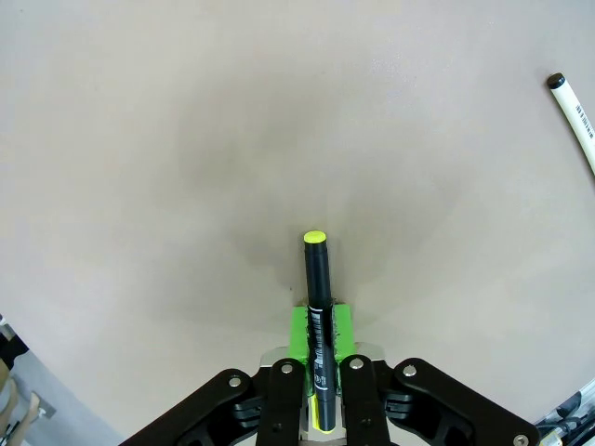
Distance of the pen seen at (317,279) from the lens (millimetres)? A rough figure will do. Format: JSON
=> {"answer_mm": 140}
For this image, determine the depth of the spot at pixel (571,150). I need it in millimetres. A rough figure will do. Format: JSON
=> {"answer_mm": 123}
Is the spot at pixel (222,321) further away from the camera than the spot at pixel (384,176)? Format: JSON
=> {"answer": true}
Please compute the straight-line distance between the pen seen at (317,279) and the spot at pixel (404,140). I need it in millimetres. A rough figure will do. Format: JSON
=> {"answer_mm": 67}
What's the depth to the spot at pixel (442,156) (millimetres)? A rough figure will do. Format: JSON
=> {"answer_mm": 129}
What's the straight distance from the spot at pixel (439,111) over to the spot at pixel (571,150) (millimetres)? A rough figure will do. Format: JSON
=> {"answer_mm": 78}
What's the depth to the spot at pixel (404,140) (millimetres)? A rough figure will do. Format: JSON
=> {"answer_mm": 128}
